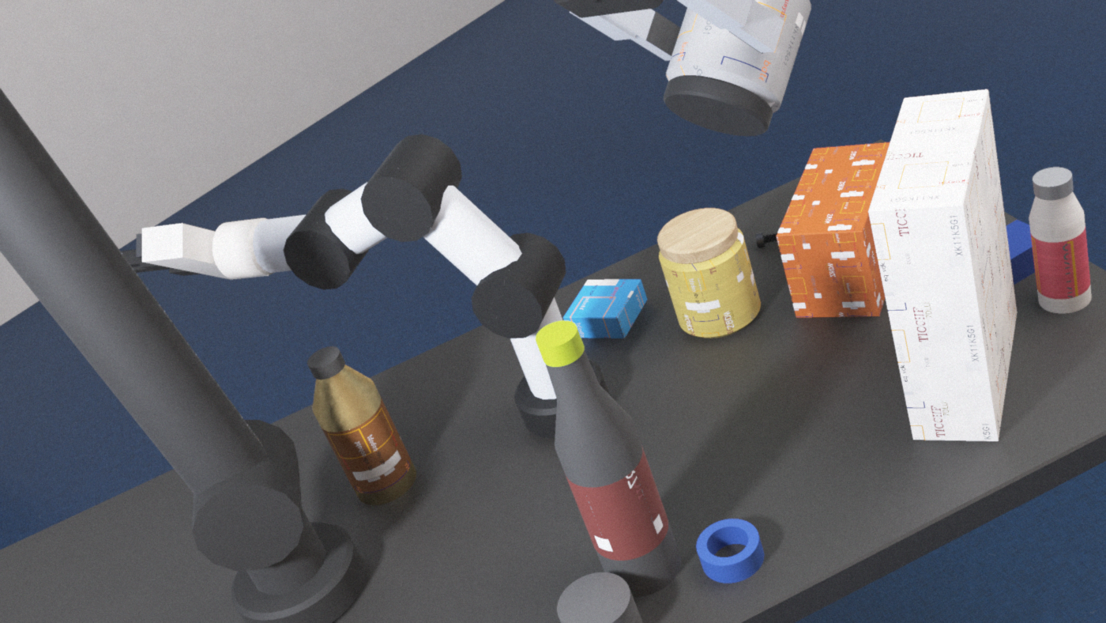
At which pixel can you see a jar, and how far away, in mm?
(709,273), 1150 mm

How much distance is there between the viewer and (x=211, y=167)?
3.55 meters

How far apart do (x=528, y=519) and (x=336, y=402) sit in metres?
0.20

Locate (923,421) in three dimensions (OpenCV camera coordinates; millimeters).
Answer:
(291, 87, 990)

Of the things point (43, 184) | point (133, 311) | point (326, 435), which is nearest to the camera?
point (43, 184)

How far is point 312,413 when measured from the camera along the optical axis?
4.283ft

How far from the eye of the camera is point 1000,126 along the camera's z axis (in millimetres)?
2553

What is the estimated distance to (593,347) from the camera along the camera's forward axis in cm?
124.7

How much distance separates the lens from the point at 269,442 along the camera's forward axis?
101.6 cm

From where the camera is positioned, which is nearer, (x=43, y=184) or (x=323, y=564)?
(x=43, y=184)

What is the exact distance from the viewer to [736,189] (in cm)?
266.8

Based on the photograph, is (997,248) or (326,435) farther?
(326,435)

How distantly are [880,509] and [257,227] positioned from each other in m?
0.60

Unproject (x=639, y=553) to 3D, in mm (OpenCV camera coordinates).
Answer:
(64, 179, 933)

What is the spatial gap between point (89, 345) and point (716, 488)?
1.631ft

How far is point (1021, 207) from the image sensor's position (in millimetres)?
2299

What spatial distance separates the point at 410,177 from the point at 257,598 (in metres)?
0.37

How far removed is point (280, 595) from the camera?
103.1 cm
